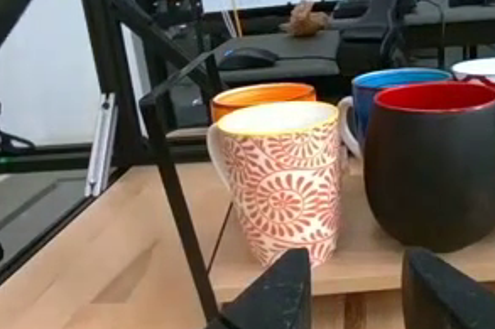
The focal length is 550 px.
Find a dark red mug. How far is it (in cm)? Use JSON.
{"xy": [438, 139], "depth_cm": 34.5}
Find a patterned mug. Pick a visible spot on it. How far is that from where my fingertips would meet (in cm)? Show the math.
Where the fingertips would meet: at (364, 271), depth ≈ 10.9 cm
Patterned mug: at (272, 140), depth ≈ 33.8 cm
Ahead = object depth − fingertip depth = 33.8 − 10.9 = 22.9 cm
Right of the fingertips ≈ -3.4 cm
Down from the fingertips ≈ -4.1 cm
Total distance = √(ahead² + right² + down²) = √(22.9² + (-3.4)² + (-4.1)²) = 23.5 cm
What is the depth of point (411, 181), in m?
0.360
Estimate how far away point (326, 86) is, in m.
0.951
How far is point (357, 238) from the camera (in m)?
0.425
